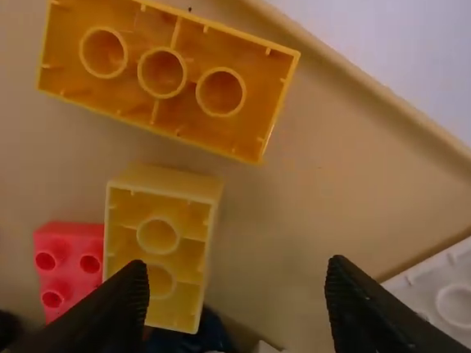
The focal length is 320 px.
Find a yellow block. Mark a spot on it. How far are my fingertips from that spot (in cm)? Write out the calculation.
Where the fingertips would meet: pixel (238, 275), depth ≈ 9.5 cm
Yellow block: pixel (162, 70), depth ≈ 8.6 cm
Forward = object depth − fingertip depth = 8.6 − 9.5 = -0.9 cm
Right of the fingertips ≈ -2.0 cm
Down from the fingertips ≈ -5.9 cm
Distance = √(forward² + right² + down²) = √((-0.9)² + (-2.0)² + (-5.9)²) = 6.3 cm
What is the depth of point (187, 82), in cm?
8.3
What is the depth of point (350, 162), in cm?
10.7
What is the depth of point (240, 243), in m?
0.120
